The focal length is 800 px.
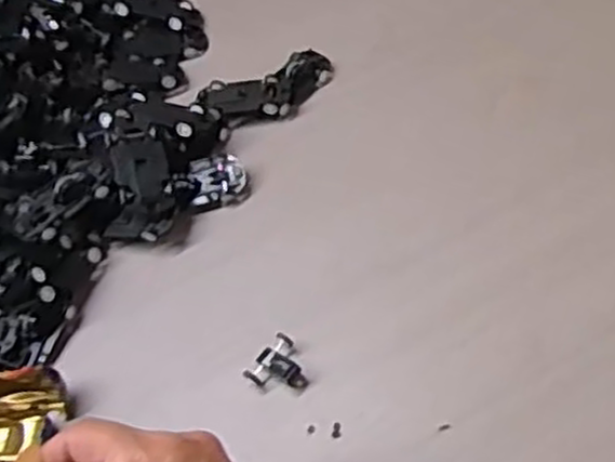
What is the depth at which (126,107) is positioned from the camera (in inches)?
21.72

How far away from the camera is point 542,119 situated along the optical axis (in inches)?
20.84

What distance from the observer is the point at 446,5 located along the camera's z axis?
1.969ft

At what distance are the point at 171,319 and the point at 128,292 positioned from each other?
0.037 metres

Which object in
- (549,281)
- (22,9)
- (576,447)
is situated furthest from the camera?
(22,9)

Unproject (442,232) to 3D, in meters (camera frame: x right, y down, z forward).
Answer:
(0.087, 0.001, 0.495)

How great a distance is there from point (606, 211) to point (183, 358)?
273 millimetres

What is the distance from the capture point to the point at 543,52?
559mm

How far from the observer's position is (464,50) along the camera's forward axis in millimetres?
573

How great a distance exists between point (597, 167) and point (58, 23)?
38.2cm

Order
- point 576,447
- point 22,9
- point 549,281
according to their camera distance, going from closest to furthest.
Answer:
point 576,447
point 549,281
point 22,9

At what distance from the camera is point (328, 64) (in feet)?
1.924

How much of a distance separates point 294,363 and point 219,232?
0.113m

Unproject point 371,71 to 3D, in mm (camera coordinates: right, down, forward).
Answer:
(50, -113, 579)

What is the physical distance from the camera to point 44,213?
20.75 inches

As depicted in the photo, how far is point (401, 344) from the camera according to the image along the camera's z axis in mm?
458

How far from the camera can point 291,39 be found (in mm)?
611

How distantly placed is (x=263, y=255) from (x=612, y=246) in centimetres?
21.6

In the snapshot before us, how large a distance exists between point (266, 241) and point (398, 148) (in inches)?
4.26

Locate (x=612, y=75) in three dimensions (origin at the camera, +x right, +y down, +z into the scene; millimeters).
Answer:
(217, -111, 539)

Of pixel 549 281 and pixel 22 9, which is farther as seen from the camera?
pixel 22 9
